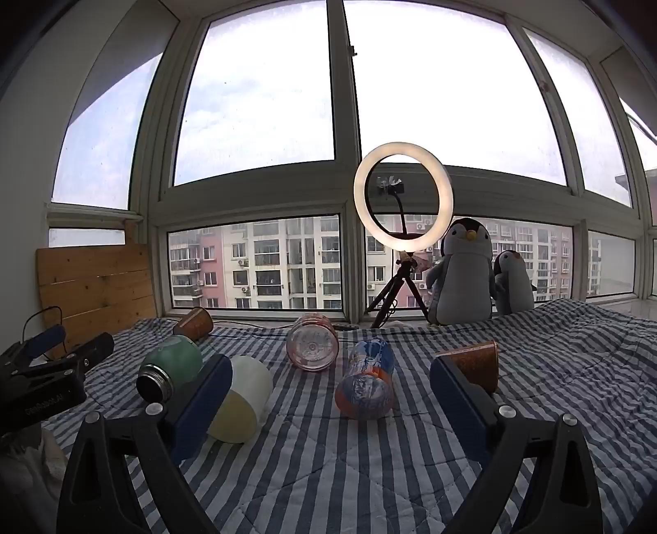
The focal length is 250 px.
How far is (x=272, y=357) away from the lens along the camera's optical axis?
44.9 centimetres

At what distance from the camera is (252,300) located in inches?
31.46

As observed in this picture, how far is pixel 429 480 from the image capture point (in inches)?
6.12

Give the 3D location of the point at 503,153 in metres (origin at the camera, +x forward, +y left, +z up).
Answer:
(0.627, -0.596, 0.452)

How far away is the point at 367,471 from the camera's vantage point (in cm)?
17.9

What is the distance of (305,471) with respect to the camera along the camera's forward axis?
0.18m

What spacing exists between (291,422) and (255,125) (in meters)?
0.81

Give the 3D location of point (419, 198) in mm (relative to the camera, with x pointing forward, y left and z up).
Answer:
(608, -237, 228)

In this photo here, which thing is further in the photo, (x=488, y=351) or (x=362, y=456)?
(x=488, y=351)

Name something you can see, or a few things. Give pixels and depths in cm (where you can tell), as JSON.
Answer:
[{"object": "tripod", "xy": [405, 197], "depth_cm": 61.1}, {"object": "pink clear cup", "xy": [313, 343]}, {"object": "white-and-yellow cup", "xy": [242, 399], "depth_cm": 21.2}, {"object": "blue-and-orange printed cup", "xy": [368, 384], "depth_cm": 25.5}, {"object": "copper cup", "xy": [472, 364], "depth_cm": 27.0}]

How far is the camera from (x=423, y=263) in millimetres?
600

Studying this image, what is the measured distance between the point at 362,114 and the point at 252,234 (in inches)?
20.38

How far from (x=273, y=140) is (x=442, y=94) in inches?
23.30

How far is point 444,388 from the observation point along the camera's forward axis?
0.294ft

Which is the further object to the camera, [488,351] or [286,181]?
[286,181]

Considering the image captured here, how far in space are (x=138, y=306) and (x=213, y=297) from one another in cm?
27.4

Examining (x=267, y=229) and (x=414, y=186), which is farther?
(x=267, y=229)

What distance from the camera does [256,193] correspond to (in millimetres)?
686
